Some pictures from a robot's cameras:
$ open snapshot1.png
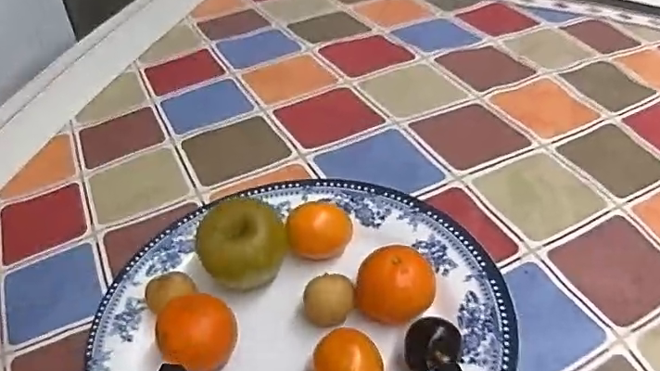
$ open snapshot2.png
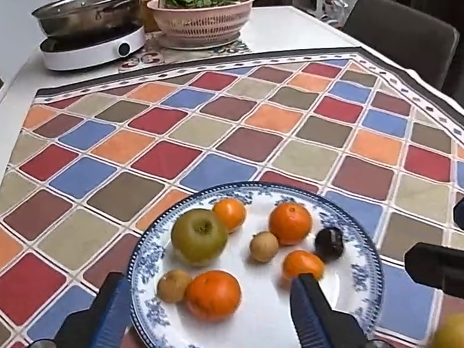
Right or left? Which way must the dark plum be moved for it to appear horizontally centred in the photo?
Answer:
left
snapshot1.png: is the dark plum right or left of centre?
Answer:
right
